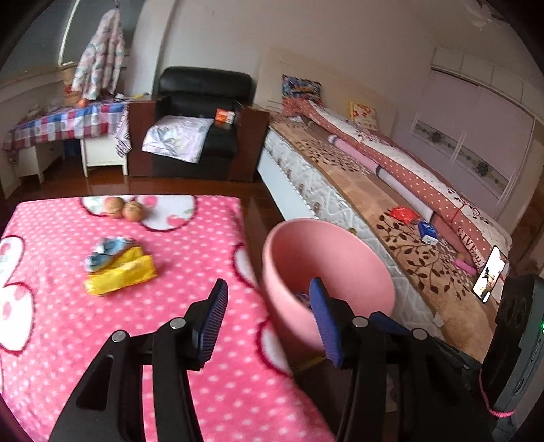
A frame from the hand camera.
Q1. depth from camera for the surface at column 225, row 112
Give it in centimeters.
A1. Approximately 140.7 centimeters.

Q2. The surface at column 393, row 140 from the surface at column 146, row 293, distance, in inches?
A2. Approximately 119.4 inches.

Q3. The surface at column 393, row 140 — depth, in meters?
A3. Approximately 2.276 meters.

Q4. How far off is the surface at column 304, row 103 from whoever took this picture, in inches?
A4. Approximately 53.5 inches.

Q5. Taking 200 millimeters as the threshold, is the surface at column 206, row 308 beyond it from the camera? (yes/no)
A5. No.

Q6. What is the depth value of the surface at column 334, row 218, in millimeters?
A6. Approximately 739 millimeters.

